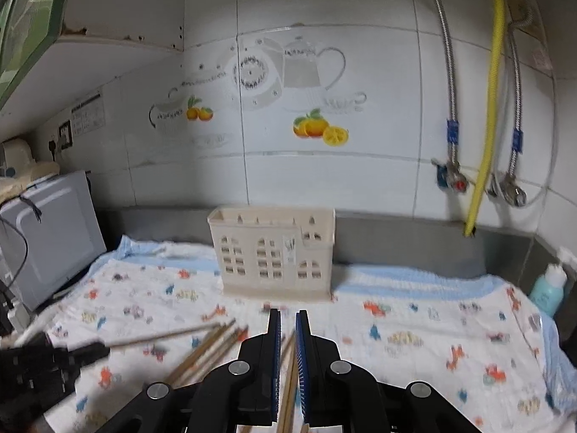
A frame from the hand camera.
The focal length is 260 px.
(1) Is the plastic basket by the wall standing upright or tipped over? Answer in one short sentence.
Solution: The basket is standing upright.
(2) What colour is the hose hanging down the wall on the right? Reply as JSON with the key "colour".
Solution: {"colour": "yellow"}
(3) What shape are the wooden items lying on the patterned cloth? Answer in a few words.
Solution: Long, thin sticks
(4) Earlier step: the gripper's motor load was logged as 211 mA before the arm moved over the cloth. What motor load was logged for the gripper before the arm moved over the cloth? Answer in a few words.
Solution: 211 mA
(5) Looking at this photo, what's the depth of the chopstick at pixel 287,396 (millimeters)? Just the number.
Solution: 276
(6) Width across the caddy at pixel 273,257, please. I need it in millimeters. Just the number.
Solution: 189
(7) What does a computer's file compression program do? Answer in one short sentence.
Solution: It makes files take up less storage space.
